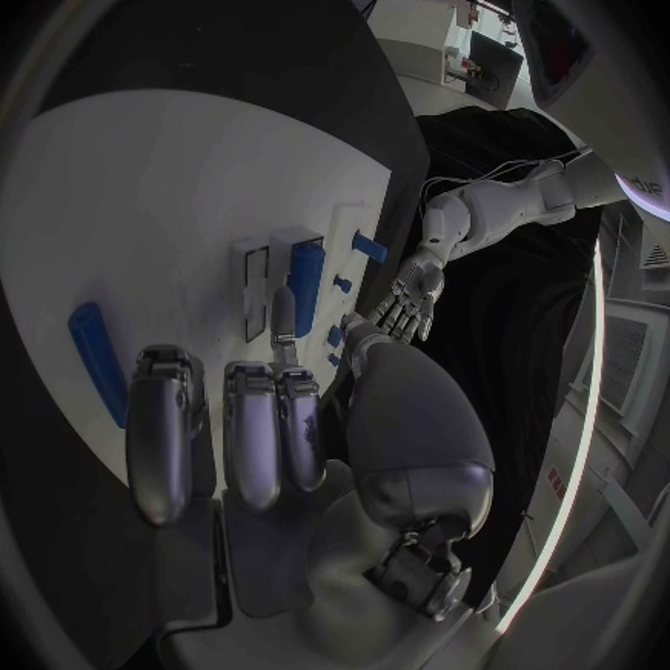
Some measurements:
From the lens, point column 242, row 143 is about 0.08 m away.
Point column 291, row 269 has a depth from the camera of 0.14 m.
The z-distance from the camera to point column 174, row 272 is 0.08 m.
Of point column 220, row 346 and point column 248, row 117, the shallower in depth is point column 248, row 117.
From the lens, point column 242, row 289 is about 0.12 m away.
